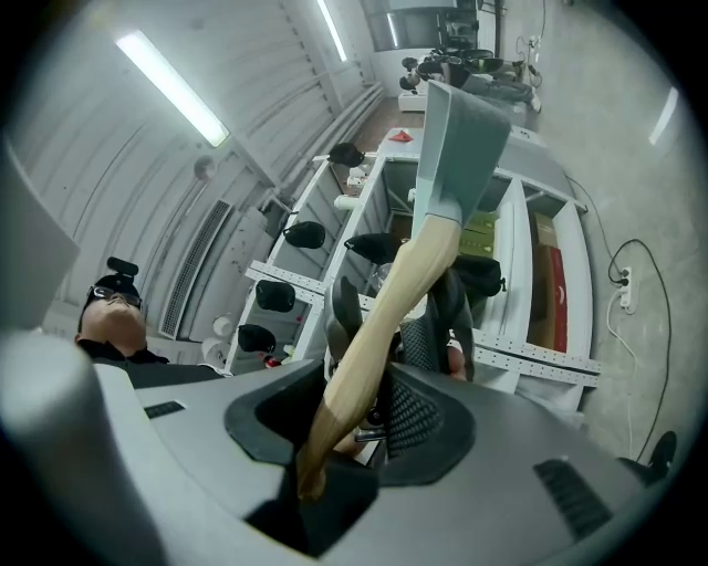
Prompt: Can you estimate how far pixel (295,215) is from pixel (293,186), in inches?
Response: Around 40.7in.

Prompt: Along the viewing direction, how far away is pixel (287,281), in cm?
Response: 89.1cm or so.

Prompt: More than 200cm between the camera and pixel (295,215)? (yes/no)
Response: No.

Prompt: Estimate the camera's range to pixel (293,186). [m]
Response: The camera is 1.767m from pixel (293,186).

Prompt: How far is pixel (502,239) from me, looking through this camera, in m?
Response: That's 0.764m.

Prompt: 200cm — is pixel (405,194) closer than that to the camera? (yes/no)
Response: Yes.

